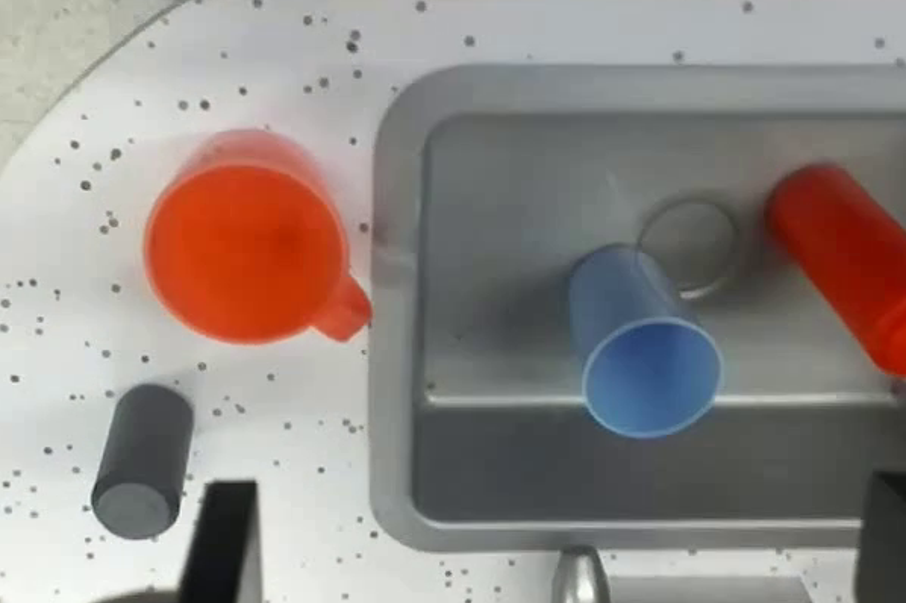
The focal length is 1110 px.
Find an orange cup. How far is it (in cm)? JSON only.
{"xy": [244, 244], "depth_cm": 30.6}
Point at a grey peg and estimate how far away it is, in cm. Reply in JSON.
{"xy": [144, 462], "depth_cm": 34.5}
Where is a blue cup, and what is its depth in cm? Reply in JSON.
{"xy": [650, 364], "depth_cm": 38.6}
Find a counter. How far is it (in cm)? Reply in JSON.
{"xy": [299, 446], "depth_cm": 39.9}
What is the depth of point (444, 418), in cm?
45.7
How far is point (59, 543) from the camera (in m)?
0.421
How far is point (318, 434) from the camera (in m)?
0.396
